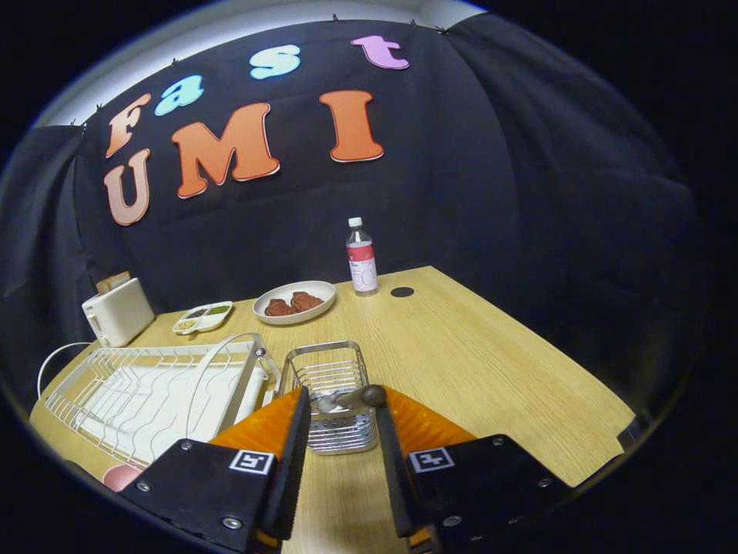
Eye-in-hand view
Judging from the image, how far is the surface at (440, 306) from the surface at (389, 383)? 22.2 cm.
If I'm looking through this camera, how far away is the surface at (220, 187)? 61.0 cm.
How far are the surface at (220, 187) and the surface at (155, 242) from each other? 32.9 cm.
Depth estimate for the surface at (155, 242), please. 62.1 cm.
